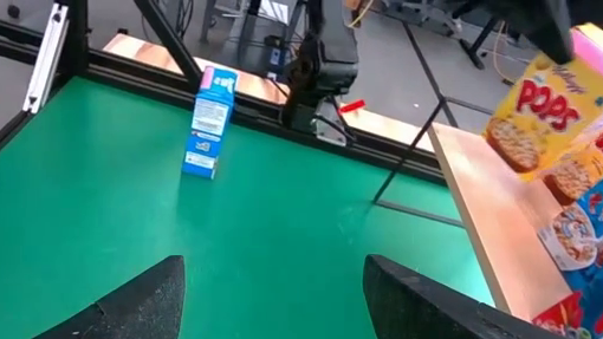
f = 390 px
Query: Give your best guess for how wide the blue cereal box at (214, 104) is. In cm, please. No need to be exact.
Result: approximately 4 cm
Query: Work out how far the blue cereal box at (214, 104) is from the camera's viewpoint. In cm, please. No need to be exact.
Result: approximately 43 cm
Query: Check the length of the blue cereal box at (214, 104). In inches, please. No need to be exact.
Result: approximately 5 in
